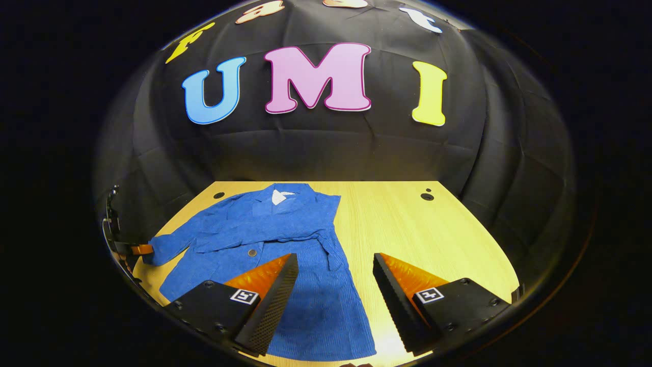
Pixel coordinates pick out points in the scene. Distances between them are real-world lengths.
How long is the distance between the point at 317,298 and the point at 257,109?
642 millimetres

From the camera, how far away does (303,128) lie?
533mm

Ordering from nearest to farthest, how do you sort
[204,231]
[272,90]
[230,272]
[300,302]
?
[300,302], [230,272], [204,231], [272,90]

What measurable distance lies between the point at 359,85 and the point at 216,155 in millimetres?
666

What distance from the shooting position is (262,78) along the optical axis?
1.322 ft

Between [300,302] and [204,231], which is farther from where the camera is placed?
[204,231]

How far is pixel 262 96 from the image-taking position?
449mm

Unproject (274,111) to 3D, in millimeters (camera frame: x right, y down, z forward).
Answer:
(-185, -299, 487)

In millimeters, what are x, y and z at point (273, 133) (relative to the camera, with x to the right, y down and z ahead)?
(-198, -227, 546)

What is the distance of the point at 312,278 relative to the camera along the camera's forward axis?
0.281 metres

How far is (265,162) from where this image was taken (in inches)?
25.00

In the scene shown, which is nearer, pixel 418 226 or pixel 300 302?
pixel 300 302

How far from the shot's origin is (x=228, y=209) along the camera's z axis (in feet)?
1.638

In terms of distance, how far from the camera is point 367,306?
8.59 inches

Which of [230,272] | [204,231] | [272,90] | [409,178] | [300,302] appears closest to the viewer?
[300,302]

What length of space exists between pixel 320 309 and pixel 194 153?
0.864 m

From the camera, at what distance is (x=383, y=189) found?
0.611 meters

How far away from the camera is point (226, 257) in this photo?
12.00 inches

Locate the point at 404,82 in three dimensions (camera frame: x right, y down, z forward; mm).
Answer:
(257, -403, 395)

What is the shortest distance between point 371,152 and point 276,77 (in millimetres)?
462

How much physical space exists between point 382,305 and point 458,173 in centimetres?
73.1

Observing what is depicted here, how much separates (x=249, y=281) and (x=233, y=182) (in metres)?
0.744

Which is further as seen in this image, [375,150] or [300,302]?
[375,150]
